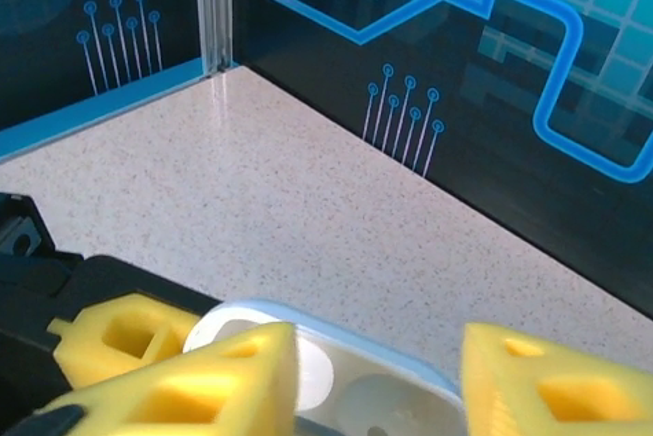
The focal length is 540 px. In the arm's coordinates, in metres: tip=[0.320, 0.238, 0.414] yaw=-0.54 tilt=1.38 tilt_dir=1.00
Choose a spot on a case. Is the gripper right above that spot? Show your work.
Case: at (391, 424)
Where the gripper would land: (369, 386)
Offset right in the picture ≈ 0.005 m
Offset up in the picture ≈ -0.003 m
Picture right, in the arm's axes = (cos(yaw), sin(yaw)) = (cos(-0.54), sin(-0.54)) = (0.858, -0.514)
Picture up, in the arm's axes = (-sin(yaw), cos(yaw)) = (0.514, 0.858)
Move = offset right · picture right + offset up · picture up = 0.005 · (0.858, -0.514) + (-0.003) · (0.514, 0.858) = (0.003, -0.005) m
New position = tip + move = (0.320, 0.238) + (0.003, -0.005) = (0.323, 0.233) m
Length of the move = √(0.003² + (-0.005)²) = 0.006 m
Lined up (within 0.02 m)? 0.006 < 0.02, so yes
